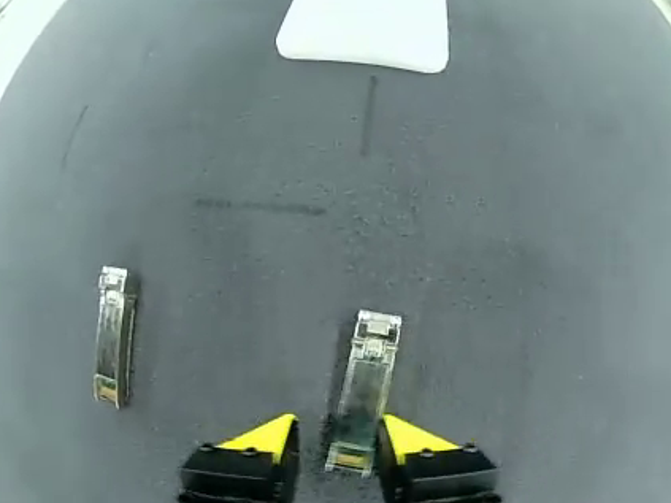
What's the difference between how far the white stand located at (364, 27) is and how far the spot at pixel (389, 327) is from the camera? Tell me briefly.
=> The white stand located at (364, 27) is 3.1cm farther back.
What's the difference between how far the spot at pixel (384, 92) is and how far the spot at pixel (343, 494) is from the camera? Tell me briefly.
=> The spot at pixel (384, 92) is 3.5cm farther back.
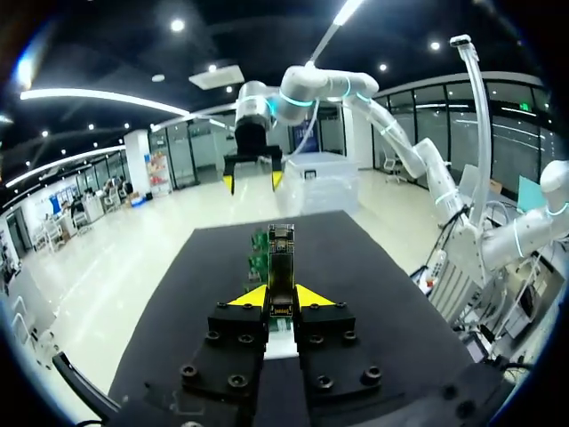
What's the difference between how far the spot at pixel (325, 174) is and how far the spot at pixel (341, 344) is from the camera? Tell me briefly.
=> The spot at pixel (325, 174) is 229.2cm farther back.
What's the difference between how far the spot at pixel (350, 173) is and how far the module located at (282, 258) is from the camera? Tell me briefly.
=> The spot at pixel (350, 173) is 227.7cm farther back.
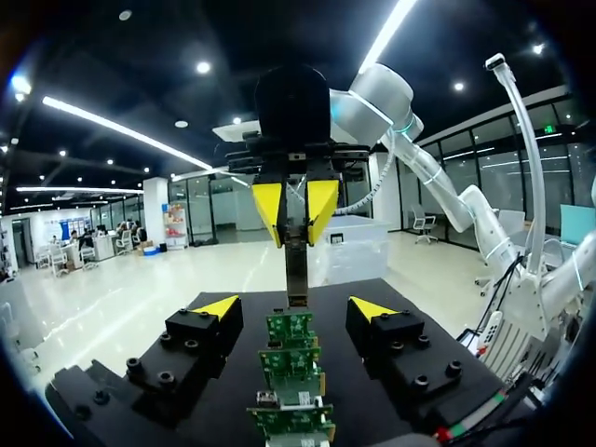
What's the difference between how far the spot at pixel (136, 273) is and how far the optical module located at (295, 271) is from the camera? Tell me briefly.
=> The spot at pixel (136, 273) is 285.1cm farther back.
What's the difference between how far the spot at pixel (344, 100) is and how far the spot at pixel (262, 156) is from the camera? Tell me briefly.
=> The spot at pixel (344, 100) is 10.2cm farther back.
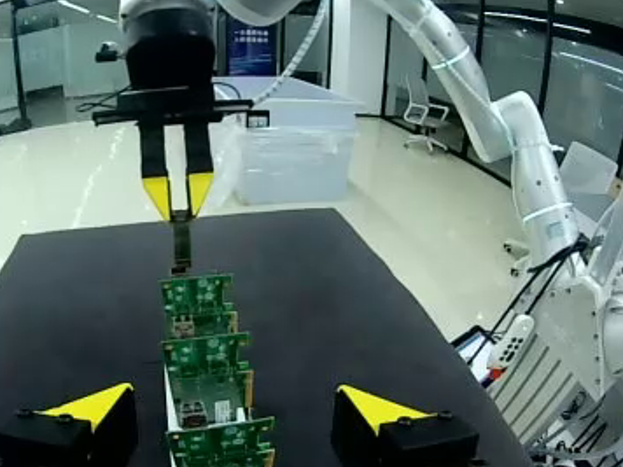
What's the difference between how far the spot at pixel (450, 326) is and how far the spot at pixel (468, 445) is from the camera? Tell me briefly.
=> The spot at pixel (450, 326) is 165.4cm farther back.
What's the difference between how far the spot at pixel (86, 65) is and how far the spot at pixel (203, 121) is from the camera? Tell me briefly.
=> The spot at pixel (86, 65) is 390.1cm farther back.
